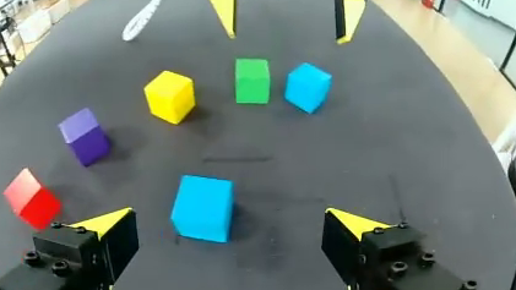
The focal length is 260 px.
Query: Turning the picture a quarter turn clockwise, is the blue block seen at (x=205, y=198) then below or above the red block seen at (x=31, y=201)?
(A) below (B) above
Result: A
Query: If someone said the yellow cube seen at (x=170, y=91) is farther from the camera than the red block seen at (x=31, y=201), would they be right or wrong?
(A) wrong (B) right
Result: B
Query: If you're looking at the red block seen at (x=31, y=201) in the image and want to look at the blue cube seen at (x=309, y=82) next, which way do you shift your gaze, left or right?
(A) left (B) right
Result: B
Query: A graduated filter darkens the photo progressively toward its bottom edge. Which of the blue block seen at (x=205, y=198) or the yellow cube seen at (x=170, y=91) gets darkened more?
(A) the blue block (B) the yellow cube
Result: A
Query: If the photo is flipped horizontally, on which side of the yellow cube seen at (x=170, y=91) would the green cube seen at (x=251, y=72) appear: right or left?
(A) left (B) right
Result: A
